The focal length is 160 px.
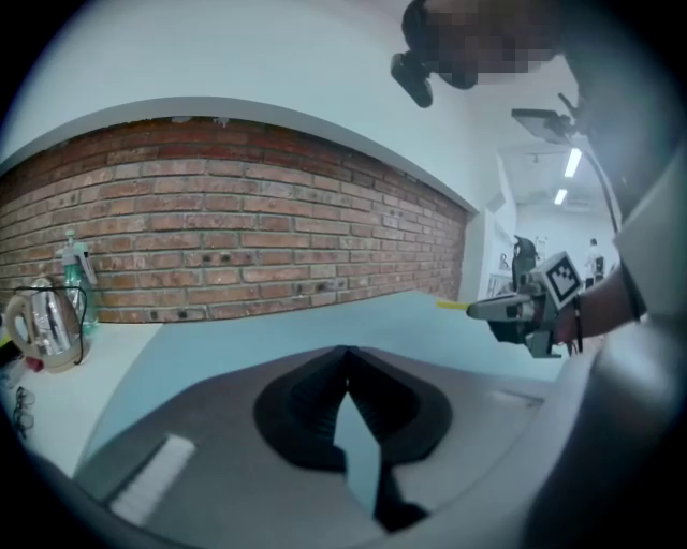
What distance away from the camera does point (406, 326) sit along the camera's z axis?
51.6 cm

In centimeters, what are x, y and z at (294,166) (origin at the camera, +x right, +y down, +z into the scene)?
(-17.2, -35.6, 49.8)

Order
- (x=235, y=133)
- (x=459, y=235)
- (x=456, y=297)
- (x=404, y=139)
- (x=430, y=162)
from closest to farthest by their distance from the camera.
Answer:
(x=235, y=133) < (x=404, y=139) < (x=430, y=162) < (x=459, y=235) < (x=456, y=297)

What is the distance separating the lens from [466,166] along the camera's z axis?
3.135 ft

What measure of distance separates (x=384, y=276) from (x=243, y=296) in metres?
0.628

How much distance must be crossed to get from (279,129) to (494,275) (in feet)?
9.902

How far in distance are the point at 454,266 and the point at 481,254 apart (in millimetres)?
324

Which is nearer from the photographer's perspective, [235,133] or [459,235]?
[235,133]

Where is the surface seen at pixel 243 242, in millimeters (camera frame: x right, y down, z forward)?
(-315, -83, 458)

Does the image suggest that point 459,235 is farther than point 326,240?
Yes

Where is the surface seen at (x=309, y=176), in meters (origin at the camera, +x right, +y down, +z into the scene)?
(-0.125, -0.334, 0.533)

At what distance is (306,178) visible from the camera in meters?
0.529

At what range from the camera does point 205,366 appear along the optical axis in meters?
0.260

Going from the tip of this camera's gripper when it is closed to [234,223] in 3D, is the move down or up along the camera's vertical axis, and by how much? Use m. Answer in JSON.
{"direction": "up", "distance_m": 0.194}

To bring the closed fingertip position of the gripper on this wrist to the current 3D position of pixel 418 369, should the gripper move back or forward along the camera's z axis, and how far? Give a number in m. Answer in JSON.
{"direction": "back", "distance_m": 0.040}

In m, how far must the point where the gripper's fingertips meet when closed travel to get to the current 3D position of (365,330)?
0.406

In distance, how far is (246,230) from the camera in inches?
18.00

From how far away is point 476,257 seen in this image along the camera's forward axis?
129.7 centimetres

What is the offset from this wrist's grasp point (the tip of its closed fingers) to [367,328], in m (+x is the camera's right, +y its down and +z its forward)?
(0.066, 0.136, 0.389)

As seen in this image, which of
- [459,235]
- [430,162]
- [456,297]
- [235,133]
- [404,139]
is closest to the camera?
[235,133]

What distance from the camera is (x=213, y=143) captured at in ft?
1.126

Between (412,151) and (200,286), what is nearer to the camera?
(200,286)

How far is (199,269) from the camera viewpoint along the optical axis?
15.58 inches

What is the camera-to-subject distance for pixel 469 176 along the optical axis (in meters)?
0.997

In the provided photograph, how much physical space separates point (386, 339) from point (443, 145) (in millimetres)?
1106

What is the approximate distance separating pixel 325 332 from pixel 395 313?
29.9 cm

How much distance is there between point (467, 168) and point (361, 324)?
1392 mm
